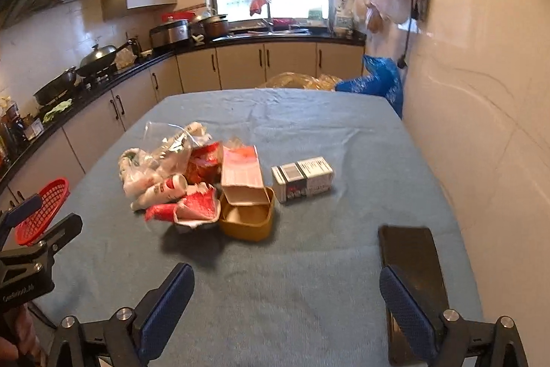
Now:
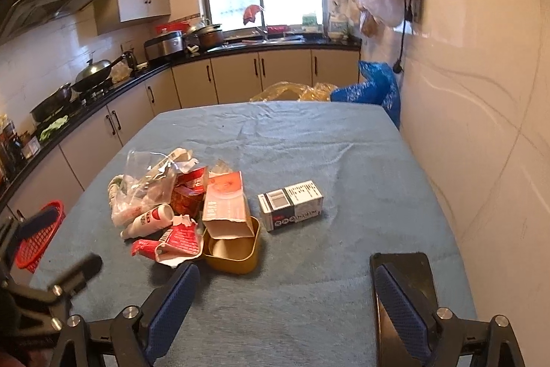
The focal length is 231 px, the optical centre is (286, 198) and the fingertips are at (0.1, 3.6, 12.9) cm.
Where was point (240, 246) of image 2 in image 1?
[254, 215]
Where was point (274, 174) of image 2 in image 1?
[285, 153]
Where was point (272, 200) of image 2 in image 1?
[286, 173]
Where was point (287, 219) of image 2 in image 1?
[299, 191]
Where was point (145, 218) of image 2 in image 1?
[158, 187]
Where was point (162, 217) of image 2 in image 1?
[176, 186]
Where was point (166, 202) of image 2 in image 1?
[181, 173]
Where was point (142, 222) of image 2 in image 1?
[156, 192]
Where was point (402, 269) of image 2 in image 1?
[408, 242]
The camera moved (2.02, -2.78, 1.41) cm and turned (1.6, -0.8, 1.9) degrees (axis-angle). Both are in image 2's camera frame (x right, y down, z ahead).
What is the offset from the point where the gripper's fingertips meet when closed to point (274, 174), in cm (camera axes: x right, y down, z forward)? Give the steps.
Match in image 1: (285, 153)
Lens distortion: too large to triangulate
Estimated depth ≈ 37.9 cm
Right of the camera = (x - centre x) · depth / focal length = (274 - 286) · 37.9 / 231 = -2.0 cm
Down from the camera = (y - centre y) · depth / focal length = (174 - 198) · 37.9 / 231 = -3.9 cm
From the fingertips = (right, down, depth) - fingertips = (-2.0, -3.9, 37.9) - (0.1, 3.6, 12.9) = (-2.1, -7.5, 25.0) cm
Would closing now pinch that exact spot? no
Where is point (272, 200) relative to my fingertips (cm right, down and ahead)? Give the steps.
Match in image 1: (286, 173)
Lens distortion: small
With the camera's turn undone = (286, 173) rotated by (-1.6, 0.8, -1.9) degrees = (289, 179)
Shift in y = 179 - 200 = -21 px
Pixels from centre = 179 - 198 = -19 px
Depth = (focal length · move down - pixels from centre · move ahead) / shift = (231 · (-2.78) - (-19) · 1.41) / (-21) = (-642.18 - (-26.79)) / (-21) = -615.39 / (-21) = 29.3 cm
Right of the camera = (x - centre x) · depth / focal length = (272 - 286) · 29.3 / 231 = -1.8 cm
Down from the camera = (y - centre y) · depth / focal length = (200 - 198) · 29.3 / 231 = 0.3 cm
From the fingertips = (right, down, depth) - fingertips = (-1.8, 0.3, 29.3) - (0.1, 3.6, 12.9) = (-1.9, -3.3, 16.4) cm
Would closing now pinch that exact spot? no
